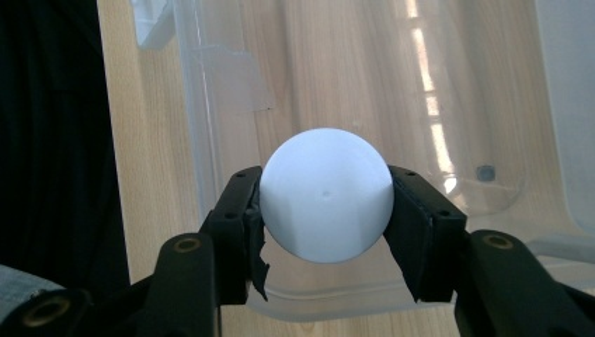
Suppose the box seen at column 455, row 79 gets bumped leftward in the photo. Does that move it toward the centre?
Options: yes | no
yes
Which side edge, left or right, would the box seen at column 455, row 79 leave the frame through if it took the shortest horizontal path out?
Options: left | right
right
